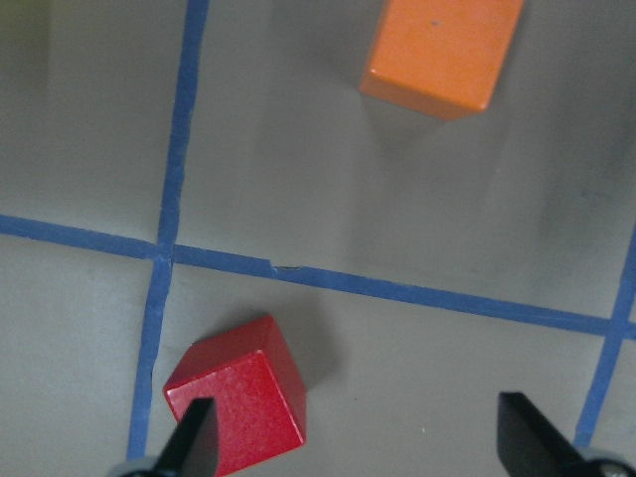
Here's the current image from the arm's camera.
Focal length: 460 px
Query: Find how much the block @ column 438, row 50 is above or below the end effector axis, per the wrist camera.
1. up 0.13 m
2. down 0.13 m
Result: 1
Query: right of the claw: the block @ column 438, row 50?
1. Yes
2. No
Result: 1
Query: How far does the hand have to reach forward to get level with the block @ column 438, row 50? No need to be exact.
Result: 0.03 m
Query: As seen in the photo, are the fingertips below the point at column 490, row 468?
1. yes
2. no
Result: 2
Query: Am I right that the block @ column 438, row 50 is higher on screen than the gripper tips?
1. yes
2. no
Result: 1
